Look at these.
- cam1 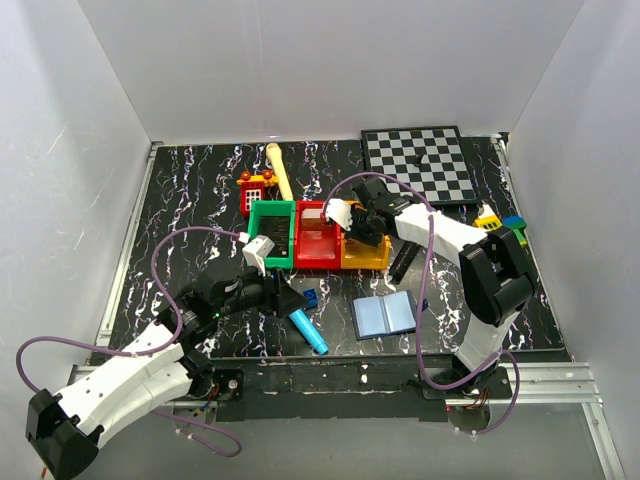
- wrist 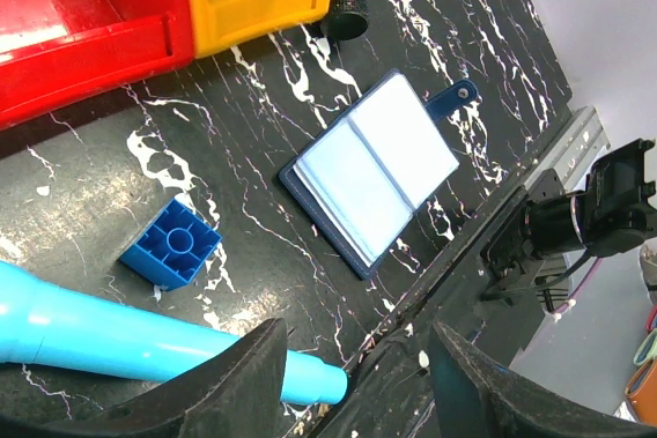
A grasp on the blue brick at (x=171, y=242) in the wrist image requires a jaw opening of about 32 mm.
